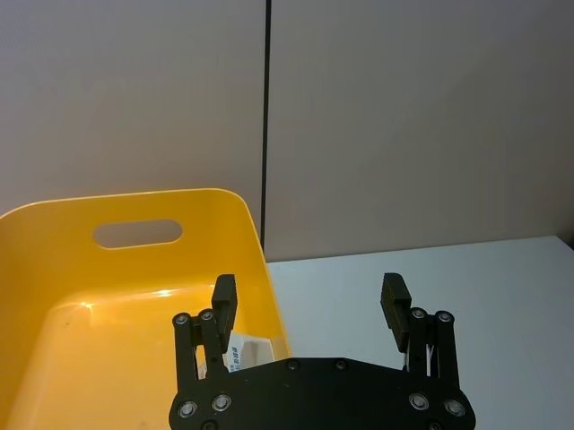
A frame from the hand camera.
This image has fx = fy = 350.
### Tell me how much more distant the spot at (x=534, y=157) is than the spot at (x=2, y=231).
123 millimeters

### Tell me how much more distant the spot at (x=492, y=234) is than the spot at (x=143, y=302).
112 millimeters

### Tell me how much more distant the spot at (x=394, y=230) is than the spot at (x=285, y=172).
81 millimeters

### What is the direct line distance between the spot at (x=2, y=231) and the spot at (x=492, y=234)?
541 millimeters

